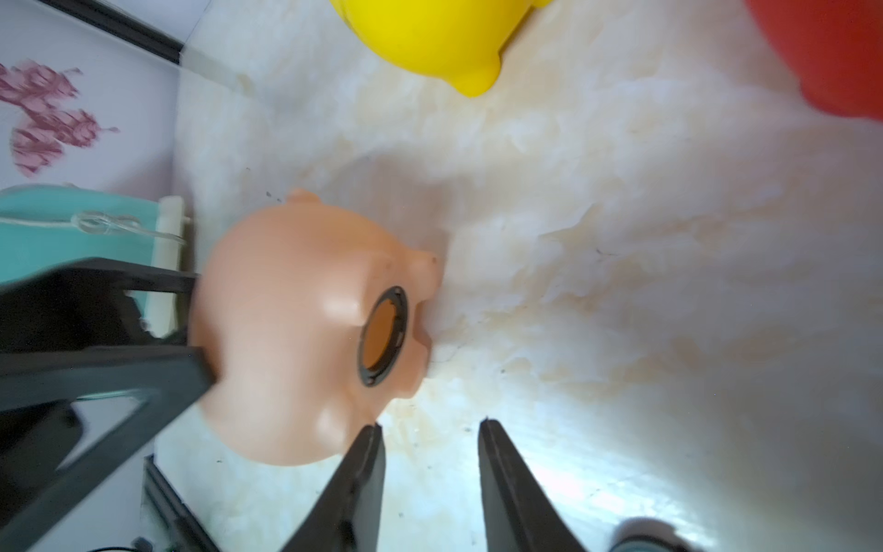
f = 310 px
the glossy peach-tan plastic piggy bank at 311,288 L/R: left
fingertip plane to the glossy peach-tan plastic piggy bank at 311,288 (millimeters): 34
